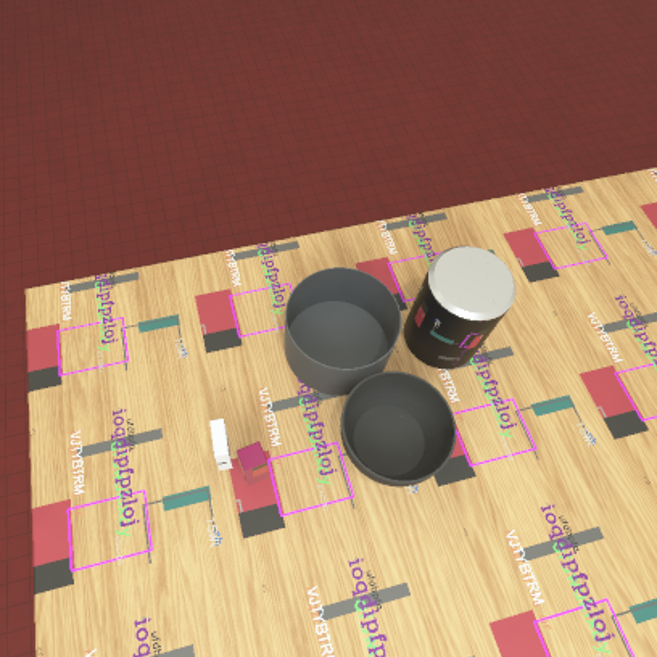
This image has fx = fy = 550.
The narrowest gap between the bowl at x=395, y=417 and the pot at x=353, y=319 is 0.5 centimeters.
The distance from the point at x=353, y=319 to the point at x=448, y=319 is 12.3 centimeters.
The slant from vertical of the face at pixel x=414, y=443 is 89 deg.
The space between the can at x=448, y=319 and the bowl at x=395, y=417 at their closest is 3.9 centimeters.
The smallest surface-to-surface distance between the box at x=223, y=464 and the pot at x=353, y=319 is 8.5 centimeters.
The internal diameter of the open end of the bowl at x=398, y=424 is 9.1 centimeters.
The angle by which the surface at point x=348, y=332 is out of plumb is 90 deg.
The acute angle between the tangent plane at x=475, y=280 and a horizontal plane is 0 deg.
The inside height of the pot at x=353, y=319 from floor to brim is 6.1 centimeters.
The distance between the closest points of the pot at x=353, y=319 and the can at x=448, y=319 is 1.6 centimeters.
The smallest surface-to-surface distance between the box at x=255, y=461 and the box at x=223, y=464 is 0.7 centimeters.
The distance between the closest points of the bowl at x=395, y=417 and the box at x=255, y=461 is 6.5 centimeters.
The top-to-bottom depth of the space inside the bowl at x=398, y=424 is 4.5 centimeters.
